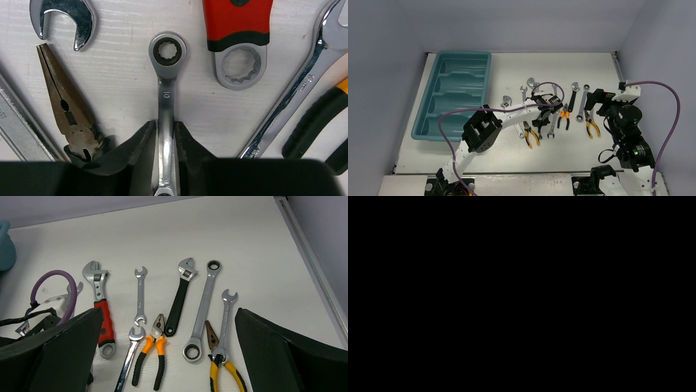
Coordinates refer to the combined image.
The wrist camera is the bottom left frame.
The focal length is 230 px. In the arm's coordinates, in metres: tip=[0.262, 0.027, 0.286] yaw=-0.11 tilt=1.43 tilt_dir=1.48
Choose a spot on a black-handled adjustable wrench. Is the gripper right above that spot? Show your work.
Black-handled adjustable wrench: pixel (179, 297)
Going straight down, the gripper lands at: (195, 382)
Offset right in the picture ~ -0.023 m
Offset up in the picture ~ 0.166 m
Picture right, in the arm's axes = (cos(yaw), sin(yaw)) = (cos(-0.11), sin(-0.11)) = (0.994, -0.110)
Picture up, in the arm's axes = (-sin(yaw), cos(yaw)) = (0.110, 0.994)
Move = offset right * picture right + offset up * picture up = -0.023 * (0.994, -0.110) + 0.166 * (0.110, 0.994) = (-0.005, 0.168) m
Goal = tip + move = (0.262, 0.027) + (-0.005, 0.168) = (0.257, 0.195) m
Distance to move = sqrt((-0.005)**2 + 0.168**2) = 0.168 m
Lined up (within 0.02 m)? 0.168 >= 0.02, so no
